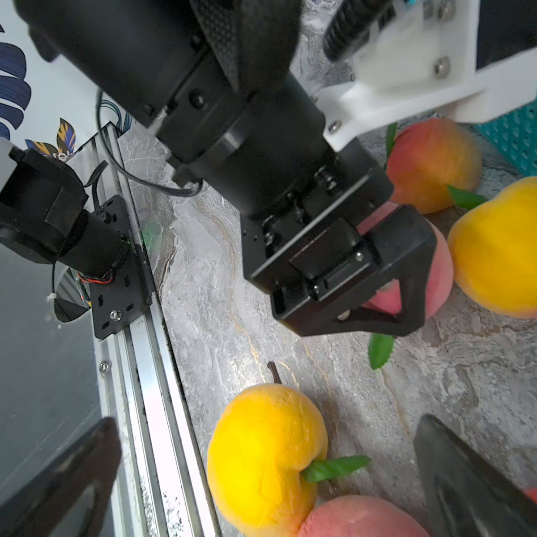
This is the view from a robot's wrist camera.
1. If a robot asked for the item further left, in the camera's view, chose wrongly, which did it take, the blushed orange peach at (433, 161) or the yellow-orange peach at (533, 246)?
The yellow-orange peach.
2. Suppose you trimmed away the left half of the picture. Would most of the blushed orange peach at (433, 161) remain?
Yes.
3. Would the yellow-orange peach at (533, 246) sit on the right once the photo is rotated through 180 degrees?
No.
